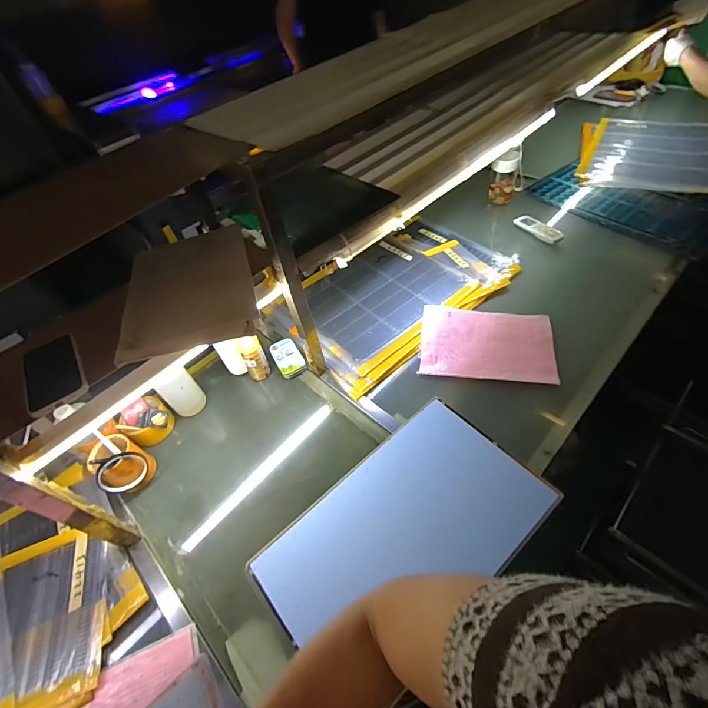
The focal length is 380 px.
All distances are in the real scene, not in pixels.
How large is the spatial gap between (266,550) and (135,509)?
0.28 metres

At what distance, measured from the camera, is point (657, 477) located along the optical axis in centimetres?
101.3

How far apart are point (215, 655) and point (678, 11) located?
7.230 ft

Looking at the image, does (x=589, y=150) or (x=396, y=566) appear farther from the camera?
(x=589, y=150)

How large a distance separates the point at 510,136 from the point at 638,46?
2.229 ft

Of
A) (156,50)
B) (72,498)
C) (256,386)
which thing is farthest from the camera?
(156,50)

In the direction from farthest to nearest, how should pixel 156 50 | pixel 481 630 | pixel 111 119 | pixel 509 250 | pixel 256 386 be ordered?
1. pixel 156 50
2. pixel 111 119
3. pixel 509 250
4. pixel 256 386
5. pixel 481 630

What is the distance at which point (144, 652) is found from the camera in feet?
1.89

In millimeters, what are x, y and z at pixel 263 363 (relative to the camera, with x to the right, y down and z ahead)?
(-208, 21, 873)

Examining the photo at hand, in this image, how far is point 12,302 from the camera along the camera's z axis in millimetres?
929

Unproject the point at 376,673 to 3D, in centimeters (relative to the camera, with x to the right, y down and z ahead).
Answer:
(1.8, 26.4, 31.4)

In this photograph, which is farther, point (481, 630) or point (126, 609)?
point (126, 609)

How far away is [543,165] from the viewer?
1.87 m

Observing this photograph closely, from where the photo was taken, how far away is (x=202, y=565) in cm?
65.5

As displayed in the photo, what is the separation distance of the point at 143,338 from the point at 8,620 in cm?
49.0

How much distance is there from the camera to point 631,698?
0.457 feet

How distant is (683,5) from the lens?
1299 mm

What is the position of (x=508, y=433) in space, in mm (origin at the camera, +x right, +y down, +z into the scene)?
(318, 165, 784)

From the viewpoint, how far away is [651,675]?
14.1cm

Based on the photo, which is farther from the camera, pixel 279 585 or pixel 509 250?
pixel 509 250

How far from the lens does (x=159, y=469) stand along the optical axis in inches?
31.98

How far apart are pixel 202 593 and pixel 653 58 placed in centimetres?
242.9

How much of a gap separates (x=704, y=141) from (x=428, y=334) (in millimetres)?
1353
